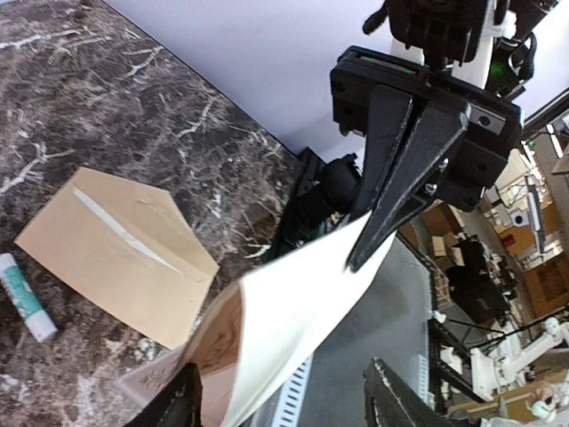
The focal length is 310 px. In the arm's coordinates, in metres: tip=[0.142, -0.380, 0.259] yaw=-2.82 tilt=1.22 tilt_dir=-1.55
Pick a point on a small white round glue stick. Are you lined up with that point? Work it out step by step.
Small white round glue stick: pixel (38, 322)
Spot straight below the gripper: (127, 394)
Error right in the image ≈ -0.102 m
Error up in the image ≈ 0.039 m
Image right, in the arm's axes = (cos(yaw), sin(yaw)) = (cos(-2.82), sin(-2.82)) = (-0.949, -0.316)
Image up, in the arm's axes = (-sin(yaw), cos(yaw)) = (0.316, -0.949)
Move = error right * image right + error up * image up = -0.102 * (-0.949, -0.316) + 0.039 * (0.316, -0.949) = (0.109, -0.005) m
Target = tip + move = (0.142, -0.380) + (0.109, -0.005) = (0.251, -0.385) m
Distance to move = sqrt(0.109^2 + (-0.005)^2) = 0.109 m
Lined up (within 0.02 m)? 0.109 >= 0.02, so no
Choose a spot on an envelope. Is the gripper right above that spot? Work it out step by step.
Envelope: pixel (111, 235)
Spot straight below the gripper: (127, 394)
Error right in the image ≈ -0.059 m
Error up in the image ≈ 0.166 m
Image right, in the arm's axes = (cos(yaw), sin(yaw)) = (cos(-2.82), sin(-2.82)) = (-0.949, -0.316)
Image up, in the arm's axes = (-sin(yaw), cos(yaw)) = (0.316, -0.949)
Move = error right * image right + error up * image up = -0.059 * (-0.949, -0.316) + 0.166 * (0.316, -0.949) = (0.108, -0.139) m
Target = tip + move = (0.142, -0.380) + (0.108, -0.139) = (0.250, -0.519) m
Distance to move = sqrt(0.108^2 + (-0.139)^2) = 0.176 m
Lined up (within 0.02 m)? 0.176 >= 0.02, so no
